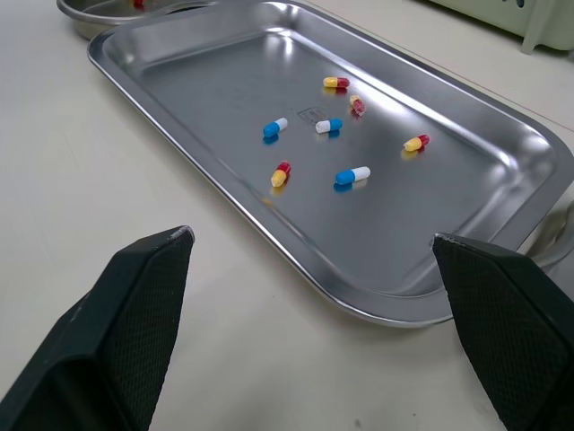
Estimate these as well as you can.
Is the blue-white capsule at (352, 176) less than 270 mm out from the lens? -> yes
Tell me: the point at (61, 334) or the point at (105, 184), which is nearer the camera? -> The point at (61, 334) is in front.
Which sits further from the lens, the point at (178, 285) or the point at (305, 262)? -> The point at (305, 262), by depth.
